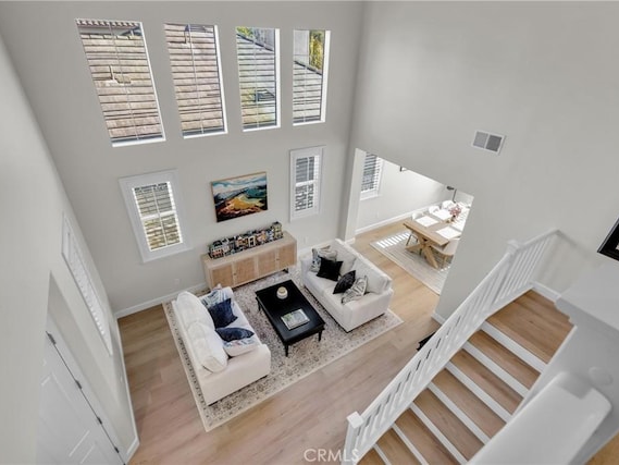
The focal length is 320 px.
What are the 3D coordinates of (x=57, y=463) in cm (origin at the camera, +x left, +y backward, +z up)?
(200, -244, -182)

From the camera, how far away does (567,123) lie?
11.2 ft

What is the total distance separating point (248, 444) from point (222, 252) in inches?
120

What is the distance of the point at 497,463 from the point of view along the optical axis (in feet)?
2.14

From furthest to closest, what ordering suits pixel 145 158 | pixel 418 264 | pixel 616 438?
pixel 418 264 → pixel 145 158 → pixel 616 438

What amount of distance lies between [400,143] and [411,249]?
9.71 feet

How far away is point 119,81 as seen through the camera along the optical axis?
4040mm

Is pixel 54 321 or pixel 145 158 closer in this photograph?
pixel 54 321

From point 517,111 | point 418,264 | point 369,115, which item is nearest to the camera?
point 517,111

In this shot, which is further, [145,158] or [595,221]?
[145,158]

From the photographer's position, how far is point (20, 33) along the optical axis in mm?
3262

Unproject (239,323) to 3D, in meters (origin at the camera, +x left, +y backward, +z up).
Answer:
(1.03, -4.63, -1.35)

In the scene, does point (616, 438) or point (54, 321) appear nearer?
point (616, 438)

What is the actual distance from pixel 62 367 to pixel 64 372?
0.21ft

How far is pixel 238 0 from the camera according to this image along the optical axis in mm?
4235

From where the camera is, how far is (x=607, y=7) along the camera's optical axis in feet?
9.67

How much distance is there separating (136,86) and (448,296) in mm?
5599

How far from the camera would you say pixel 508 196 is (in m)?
4.09

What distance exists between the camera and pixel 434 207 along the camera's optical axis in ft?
26.5

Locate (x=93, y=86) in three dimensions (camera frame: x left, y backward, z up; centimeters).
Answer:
(268, -382, 180)

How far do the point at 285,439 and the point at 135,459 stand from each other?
175 cm

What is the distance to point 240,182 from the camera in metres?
5.46

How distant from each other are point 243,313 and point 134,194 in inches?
98.9
